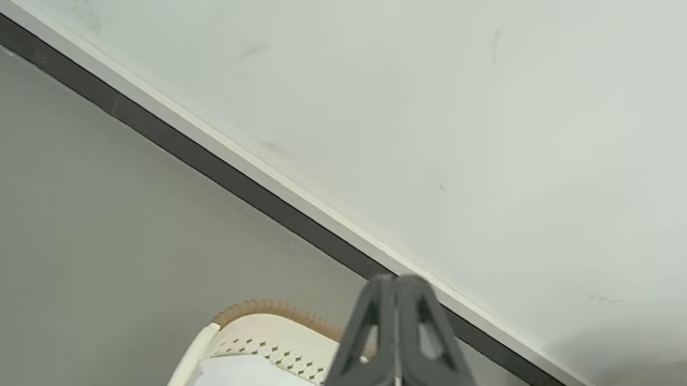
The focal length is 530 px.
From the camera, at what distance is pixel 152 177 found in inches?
27.05

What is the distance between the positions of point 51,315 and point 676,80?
0.672 m

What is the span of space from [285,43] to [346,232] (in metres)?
0.260

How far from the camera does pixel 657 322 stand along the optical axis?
0.709 m

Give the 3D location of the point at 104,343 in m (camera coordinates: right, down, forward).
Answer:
(-0.233, 0.148, 0.516)

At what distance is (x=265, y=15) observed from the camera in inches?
23.74

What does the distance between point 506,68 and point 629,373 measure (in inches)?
21.46

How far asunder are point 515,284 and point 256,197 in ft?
1.264

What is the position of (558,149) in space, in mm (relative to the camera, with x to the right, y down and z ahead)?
(252, -51, 608)

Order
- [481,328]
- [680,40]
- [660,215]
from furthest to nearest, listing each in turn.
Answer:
[481,328], [660,215], [680,40]

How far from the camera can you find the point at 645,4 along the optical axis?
50.7 cm

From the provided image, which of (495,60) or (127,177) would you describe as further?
(127,177)

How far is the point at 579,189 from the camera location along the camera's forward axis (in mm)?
629

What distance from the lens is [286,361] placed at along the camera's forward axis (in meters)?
0.504

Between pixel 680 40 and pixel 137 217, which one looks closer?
pixel 680 40

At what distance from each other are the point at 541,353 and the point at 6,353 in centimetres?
69.9

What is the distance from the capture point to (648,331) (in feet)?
2.376

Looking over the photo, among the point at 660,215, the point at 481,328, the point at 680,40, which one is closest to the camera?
the point at 680,40

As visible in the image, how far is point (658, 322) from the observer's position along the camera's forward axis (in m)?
0.709

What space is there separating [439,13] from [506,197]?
9.43 inches

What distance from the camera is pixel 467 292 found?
759mm

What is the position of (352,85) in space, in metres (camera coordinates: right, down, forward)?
(0.012, -0.123, 0.624)

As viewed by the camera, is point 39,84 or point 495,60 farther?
point 39,84
